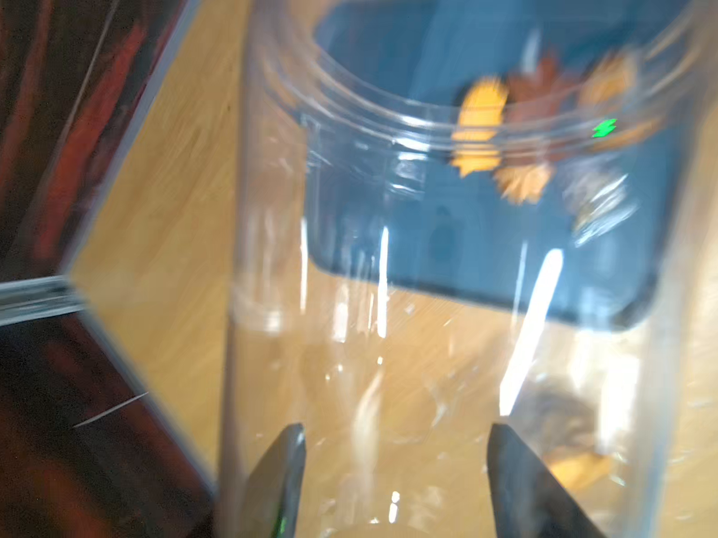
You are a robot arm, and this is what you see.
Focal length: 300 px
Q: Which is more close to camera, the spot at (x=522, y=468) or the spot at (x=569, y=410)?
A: spot at (x=522, y=468)
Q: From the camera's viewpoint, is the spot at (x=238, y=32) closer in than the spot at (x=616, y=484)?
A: no
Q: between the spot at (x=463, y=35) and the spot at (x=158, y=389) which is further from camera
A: spot at (x=158, y=389)
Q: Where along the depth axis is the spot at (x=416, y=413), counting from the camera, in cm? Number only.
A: 29.7
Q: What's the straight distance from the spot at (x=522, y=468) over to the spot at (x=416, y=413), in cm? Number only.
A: 24.1
